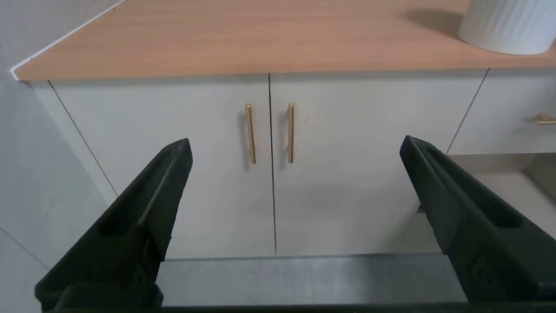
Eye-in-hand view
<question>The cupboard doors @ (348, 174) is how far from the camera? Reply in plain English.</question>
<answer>71.4 centimeters from the camera.</answer>
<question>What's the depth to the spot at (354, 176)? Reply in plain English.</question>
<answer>I'd say 72.3 centimeters.</answer>
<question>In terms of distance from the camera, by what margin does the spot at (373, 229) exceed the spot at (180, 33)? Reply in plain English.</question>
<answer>Around 27.4 centimeters deeper.</answer>
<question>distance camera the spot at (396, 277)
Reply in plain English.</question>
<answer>104.8 centimeters from the camera.</answer>
